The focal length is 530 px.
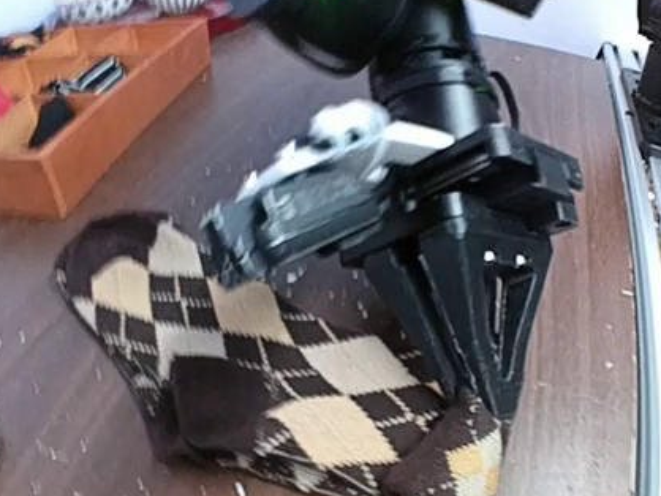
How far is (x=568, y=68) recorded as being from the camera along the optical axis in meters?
0.53

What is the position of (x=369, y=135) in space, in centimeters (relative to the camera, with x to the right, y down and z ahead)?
(1.2, -3.7, 16.9)

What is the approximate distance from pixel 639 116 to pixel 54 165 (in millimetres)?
476

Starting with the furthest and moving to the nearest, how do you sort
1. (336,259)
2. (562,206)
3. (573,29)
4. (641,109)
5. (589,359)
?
(573,29)
(641,109)
(336,259)
(589,359)
(562,206)

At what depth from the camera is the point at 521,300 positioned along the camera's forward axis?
210mm

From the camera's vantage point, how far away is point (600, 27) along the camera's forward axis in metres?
0.61

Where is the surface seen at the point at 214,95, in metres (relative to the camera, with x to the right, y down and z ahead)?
(-0.106, -0.139, 0.463)

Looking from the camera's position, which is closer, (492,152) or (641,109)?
(492,152)

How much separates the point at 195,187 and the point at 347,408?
20.1 cm

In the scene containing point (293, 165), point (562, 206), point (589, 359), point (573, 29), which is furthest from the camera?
point (573, 29)

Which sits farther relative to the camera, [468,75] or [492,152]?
[468,75]

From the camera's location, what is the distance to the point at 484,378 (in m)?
0.19

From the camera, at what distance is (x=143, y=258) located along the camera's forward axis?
0.916 ft

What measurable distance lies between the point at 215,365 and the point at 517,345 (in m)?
0.13

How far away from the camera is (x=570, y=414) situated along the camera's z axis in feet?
0.70

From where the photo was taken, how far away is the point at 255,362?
0.756 ft

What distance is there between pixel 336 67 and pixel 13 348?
21.6 centimetres

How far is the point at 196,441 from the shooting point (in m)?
0.19

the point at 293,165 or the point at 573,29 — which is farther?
the point at 573,29

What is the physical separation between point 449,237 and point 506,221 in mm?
32

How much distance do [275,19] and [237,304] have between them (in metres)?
0.14

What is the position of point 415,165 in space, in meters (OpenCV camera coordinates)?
(0.031, -0.031, 0.196)

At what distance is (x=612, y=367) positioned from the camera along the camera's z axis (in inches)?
9.10
